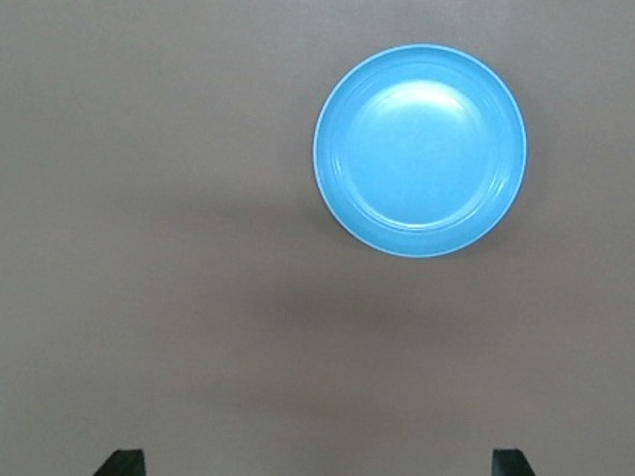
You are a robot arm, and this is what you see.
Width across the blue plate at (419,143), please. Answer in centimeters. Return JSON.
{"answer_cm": 19.7}
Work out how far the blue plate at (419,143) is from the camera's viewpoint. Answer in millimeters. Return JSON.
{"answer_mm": 561}
